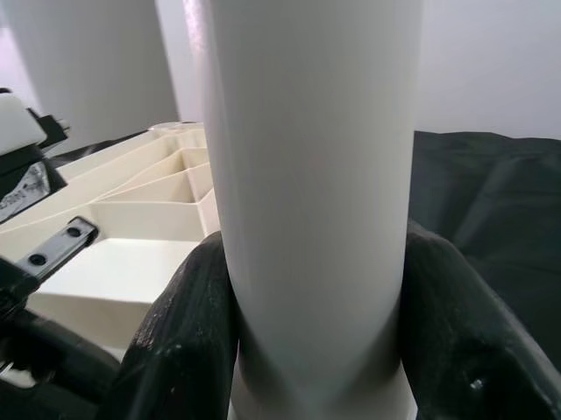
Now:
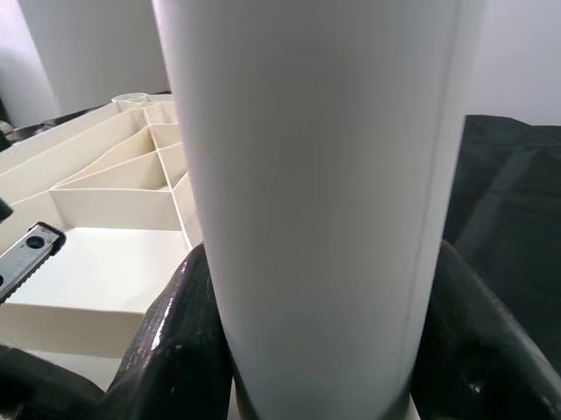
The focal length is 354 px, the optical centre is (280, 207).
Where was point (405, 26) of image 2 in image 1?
out of view
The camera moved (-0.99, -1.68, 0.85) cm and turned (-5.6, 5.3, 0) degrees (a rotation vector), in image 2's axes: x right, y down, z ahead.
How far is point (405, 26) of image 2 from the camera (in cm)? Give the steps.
Match in image 1: out of view, so can't triangulate
Depth ~ 4.8 cm
